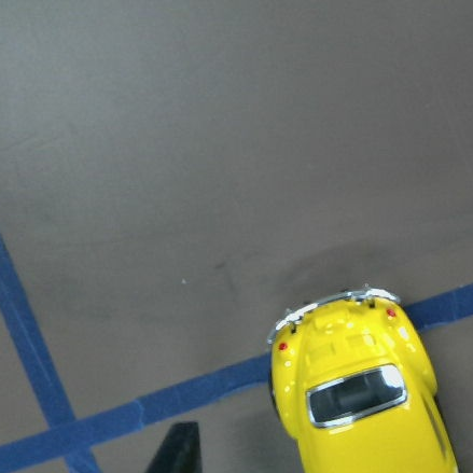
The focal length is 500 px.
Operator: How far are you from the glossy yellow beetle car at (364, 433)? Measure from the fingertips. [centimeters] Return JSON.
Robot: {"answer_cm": 3.4}
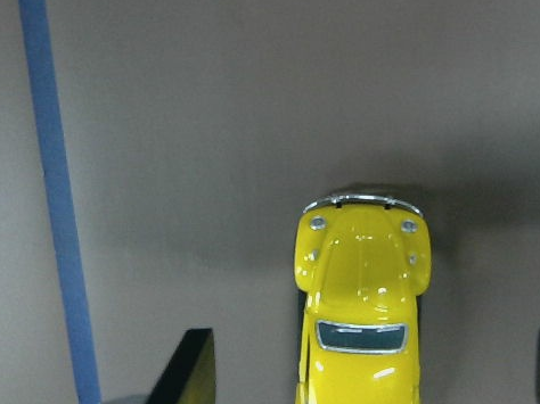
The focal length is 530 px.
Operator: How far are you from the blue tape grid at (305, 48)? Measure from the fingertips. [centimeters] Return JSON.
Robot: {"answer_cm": 10.3}
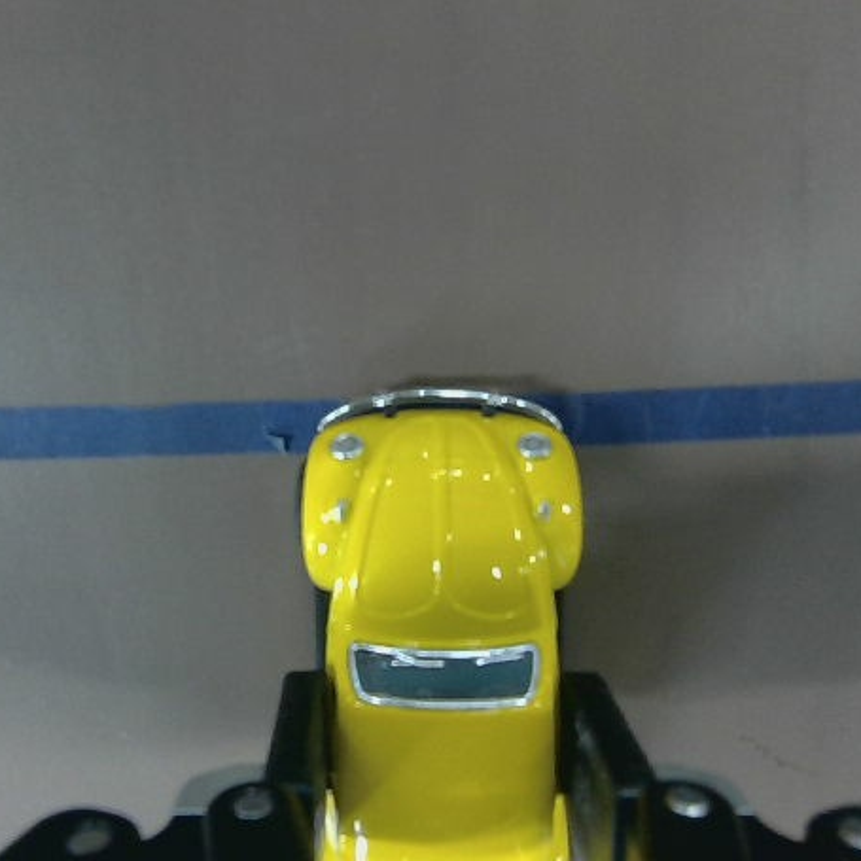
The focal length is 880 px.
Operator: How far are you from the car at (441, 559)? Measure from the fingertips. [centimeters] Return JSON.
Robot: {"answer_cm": 3.9}
